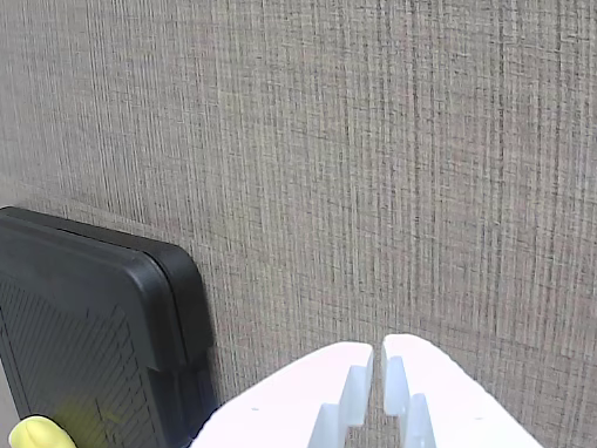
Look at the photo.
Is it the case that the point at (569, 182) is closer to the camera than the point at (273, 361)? Yep
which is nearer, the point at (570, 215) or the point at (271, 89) The point at (570, 215)
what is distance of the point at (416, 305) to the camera 13.1 cm
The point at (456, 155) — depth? 11.5 cm
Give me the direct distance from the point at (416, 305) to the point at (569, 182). 4.4 cm
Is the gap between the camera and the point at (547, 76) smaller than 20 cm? Yep
